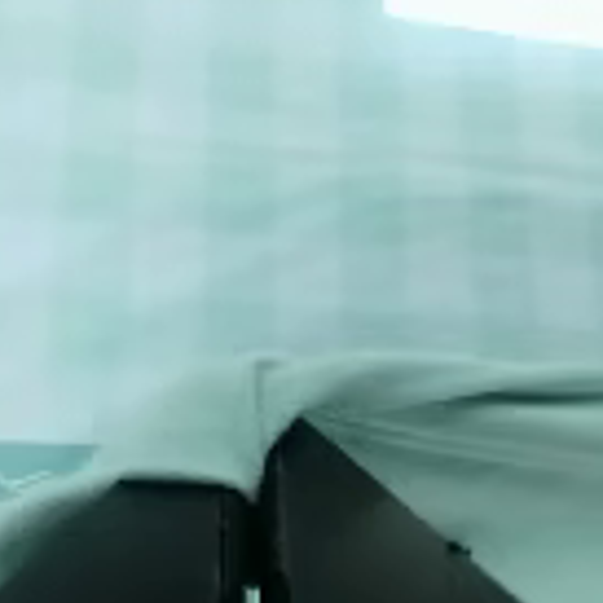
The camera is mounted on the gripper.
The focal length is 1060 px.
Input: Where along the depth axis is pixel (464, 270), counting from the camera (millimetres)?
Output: 598 millimetres.
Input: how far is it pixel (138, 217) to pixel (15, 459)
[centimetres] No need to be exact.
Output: roughly 14 centimetres
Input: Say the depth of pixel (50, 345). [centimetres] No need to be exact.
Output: About 52 centimetres from the camera.
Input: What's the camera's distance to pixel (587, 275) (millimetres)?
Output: Around 618 millimetres.
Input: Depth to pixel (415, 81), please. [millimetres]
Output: The depth is 627 millimetres.
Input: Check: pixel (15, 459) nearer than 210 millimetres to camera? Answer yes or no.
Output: No
